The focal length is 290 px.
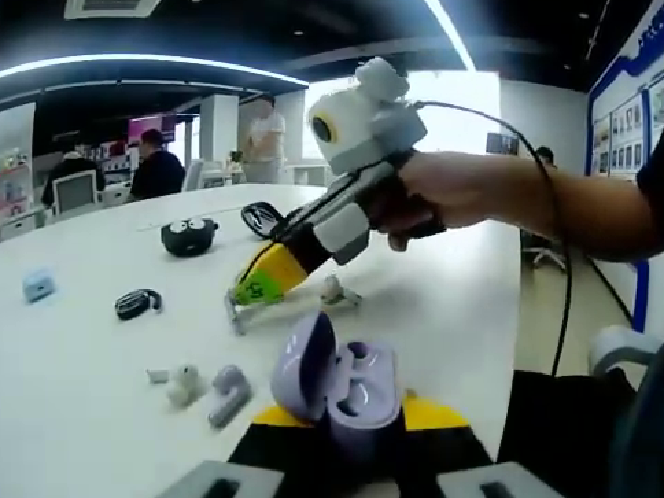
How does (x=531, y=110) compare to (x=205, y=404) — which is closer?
(x=205, y=404)

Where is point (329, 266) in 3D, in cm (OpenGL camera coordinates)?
(-0.2, -1.8, -28.8)

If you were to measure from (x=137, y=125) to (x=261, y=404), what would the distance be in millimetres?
3367

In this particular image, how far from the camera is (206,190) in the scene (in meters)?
1.023

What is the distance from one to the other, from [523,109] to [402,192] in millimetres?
4864

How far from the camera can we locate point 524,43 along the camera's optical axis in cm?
243.2

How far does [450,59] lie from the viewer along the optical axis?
3.614m

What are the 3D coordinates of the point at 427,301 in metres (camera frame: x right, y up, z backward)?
(0.075, -0.041, -0.219)

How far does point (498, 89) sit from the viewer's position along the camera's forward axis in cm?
351.2

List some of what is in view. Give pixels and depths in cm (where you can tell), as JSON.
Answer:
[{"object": "white desk", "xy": [51, 380]}, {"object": "lavender earbud", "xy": [229, 394], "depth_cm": 11.8}, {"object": "white earbud", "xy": [184, 383], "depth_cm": 11.6}, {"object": "open purple earbud case", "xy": [339, 387], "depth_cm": 8.3}]

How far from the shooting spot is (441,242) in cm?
37.9

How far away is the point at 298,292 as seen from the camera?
234 mm

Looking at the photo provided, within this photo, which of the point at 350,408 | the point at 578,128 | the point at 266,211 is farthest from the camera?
the point at 578,128

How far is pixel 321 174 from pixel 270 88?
265.7 centimetres

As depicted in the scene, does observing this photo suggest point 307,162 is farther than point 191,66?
Yes

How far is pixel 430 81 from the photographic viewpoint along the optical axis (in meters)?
4.012

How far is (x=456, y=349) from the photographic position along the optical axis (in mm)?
157

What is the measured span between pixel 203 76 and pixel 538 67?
575.6 centimetres
